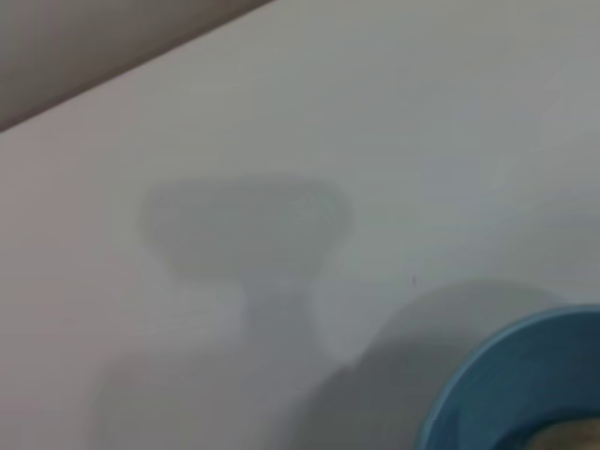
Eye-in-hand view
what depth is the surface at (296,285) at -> 11.0 inches
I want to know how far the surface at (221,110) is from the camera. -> 12.5 inches
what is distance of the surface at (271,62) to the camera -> 13.0 inches
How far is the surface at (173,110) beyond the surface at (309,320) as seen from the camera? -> 1.7 inches
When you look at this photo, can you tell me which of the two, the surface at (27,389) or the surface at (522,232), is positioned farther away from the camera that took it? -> The surface at (522,232)
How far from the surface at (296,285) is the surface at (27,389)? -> 5.1 inches
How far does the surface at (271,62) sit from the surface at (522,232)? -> 6.6 inches
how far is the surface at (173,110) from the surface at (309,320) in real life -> 5.5 inches
